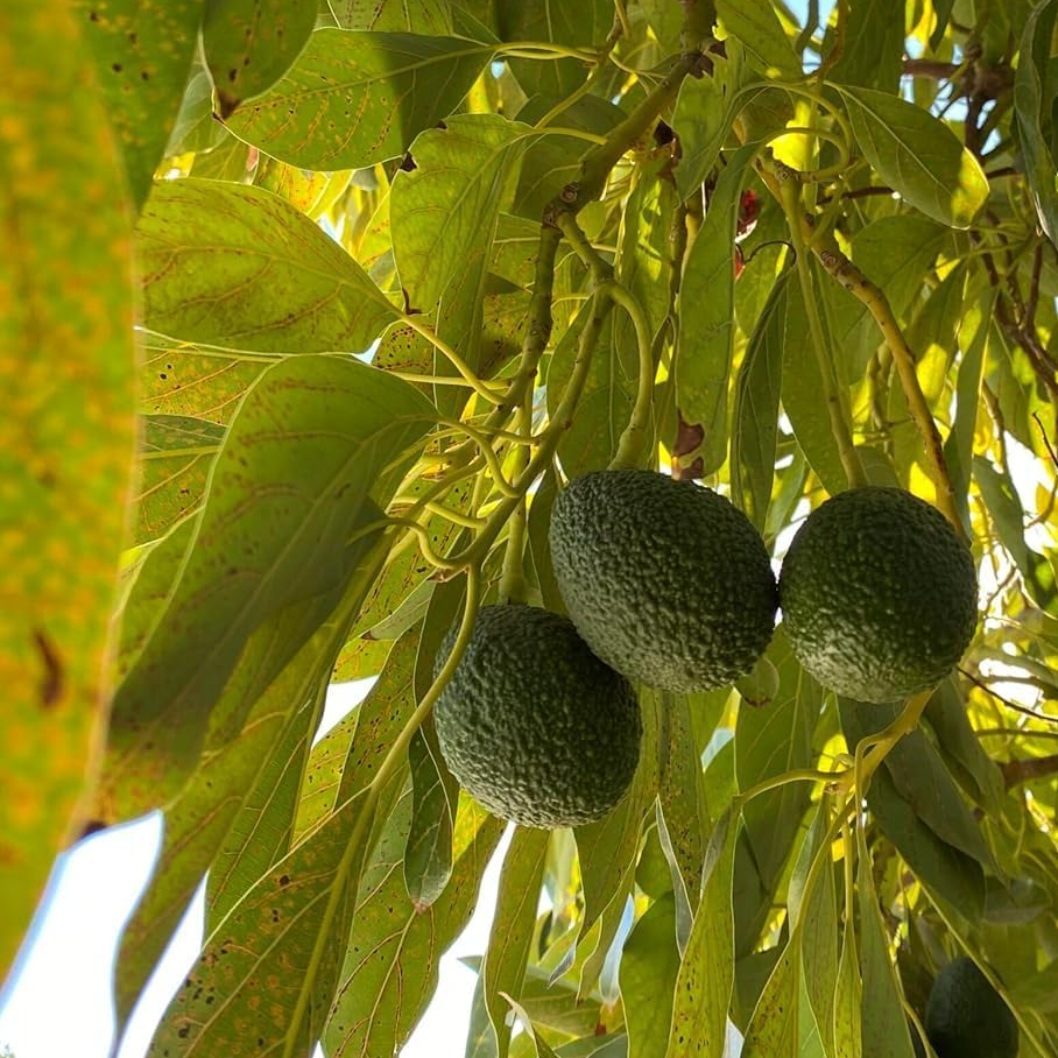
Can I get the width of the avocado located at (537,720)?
7 cm
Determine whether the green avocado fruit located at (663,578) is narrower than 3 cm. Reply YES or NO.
NO
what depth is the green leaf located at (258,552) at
60 cm
